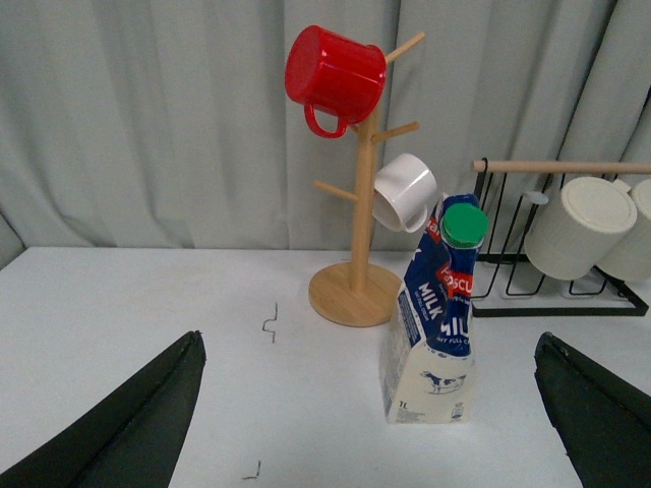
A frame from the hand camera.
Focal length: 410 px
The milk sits 22.4 cm from the gripper's fingertips.
